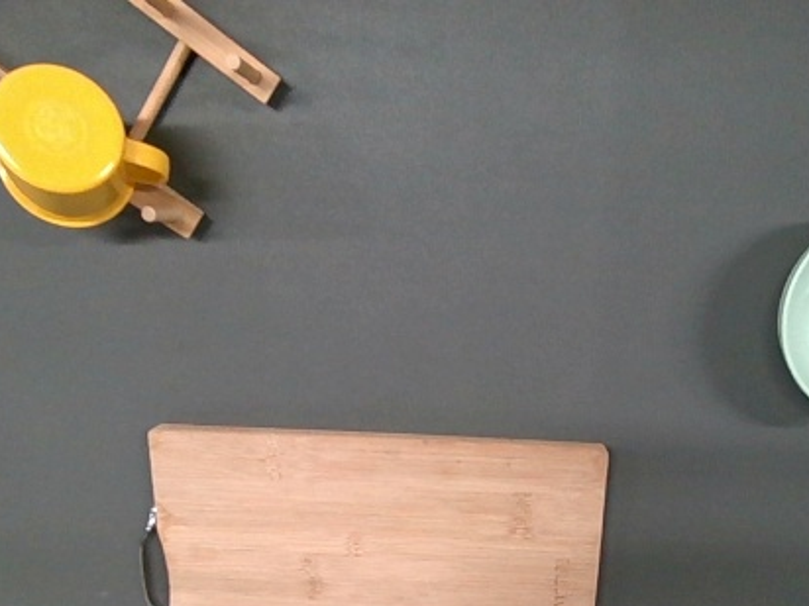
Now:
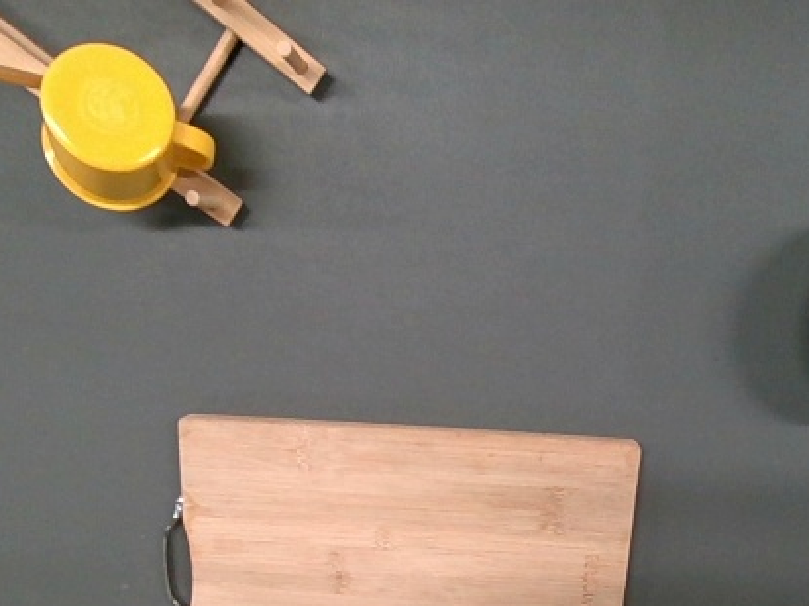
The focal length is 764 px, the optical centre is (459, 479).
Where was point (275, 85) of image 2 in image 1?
[231, 95]
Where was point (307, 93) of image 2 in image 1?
[263, 102]
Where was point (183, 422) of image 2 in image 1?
[153, 434]
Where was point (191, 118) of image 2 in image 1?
[146, 132]
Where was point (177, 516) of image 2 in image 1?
[152, 526]
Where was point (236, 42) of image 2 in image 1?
[189, 53]
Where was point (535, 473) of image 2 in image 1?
[503, 479]
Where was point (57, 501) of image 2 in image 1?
[34, 512]
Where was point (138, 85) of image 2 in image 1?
[85, 105]
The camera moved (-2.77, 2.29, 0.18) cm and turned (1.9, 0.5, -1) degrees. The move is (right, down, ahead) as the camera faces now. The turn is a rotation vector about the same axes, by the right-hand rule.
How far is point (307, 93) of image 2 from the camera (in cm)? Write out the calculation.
In image 1: (263, 102)
Lens distortion: small
Without the rotation = (263, 102) rotated by (-1.9, -0.5, 1) degrees = (265, 129)
Shift in x = 265 - 307 = -42 px
Pixels from centre = 265 - 459 = -194 px
Depth = (focal length · move right - pixels from centre · move ahead) / shift = (764 · (-2.77) - (-194) · 0.18) / (-42) = (-2116.28 - (-34.92)) / (-42) = -2081.36 / (-42) = 49.6 cm
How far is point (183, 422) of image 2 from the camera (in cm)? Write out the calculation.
In image 1: (153, 434)
Lens distortion: small
Without the rotation = (153, 434) rotated by (-1.9, -0.5, 1) degrees = (146, 454)
Shift in x = 146 - 183 = -37 px
Pixels from centre = 146 - 459 = -313 px
Depth = (focal length · move right - pixels from centre · move ahead) / shift = (764 · (-2.77) - (-313) · 0.18) / (-37) = (-2116.28 - (-56.34)) / (-37) = -2059.94 / (-37) = 55.7 cm
